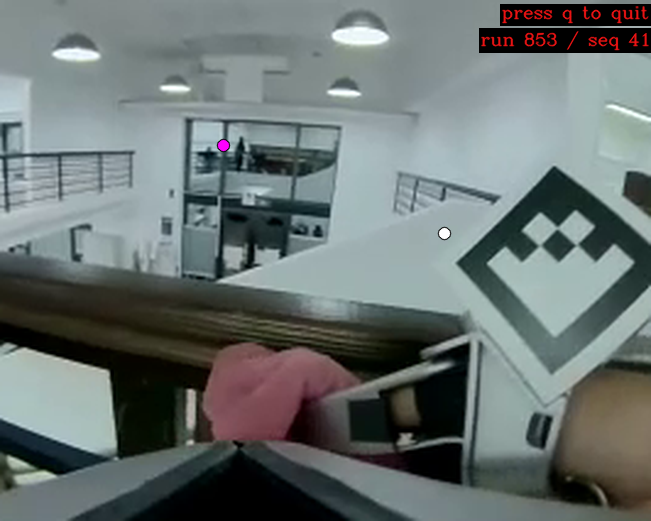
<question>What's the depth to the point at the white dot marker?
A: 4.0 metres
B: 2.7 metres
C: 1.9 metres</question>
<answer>C</answer>
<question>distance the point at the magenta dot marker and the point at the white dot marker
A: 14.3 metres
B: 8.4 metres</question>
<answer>B</answer>
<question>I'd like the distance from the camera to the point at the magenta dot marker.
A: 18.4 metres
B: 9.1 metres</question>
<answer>B</answer>
